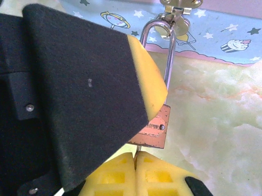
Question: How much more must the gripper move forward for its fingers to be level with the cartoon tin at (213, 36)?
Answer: 5.0 centimeters

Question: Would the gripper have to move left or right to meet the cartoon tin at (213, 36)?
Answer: Right

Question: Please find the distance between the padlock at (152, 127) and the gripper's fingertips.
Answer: 2.3 centimeters

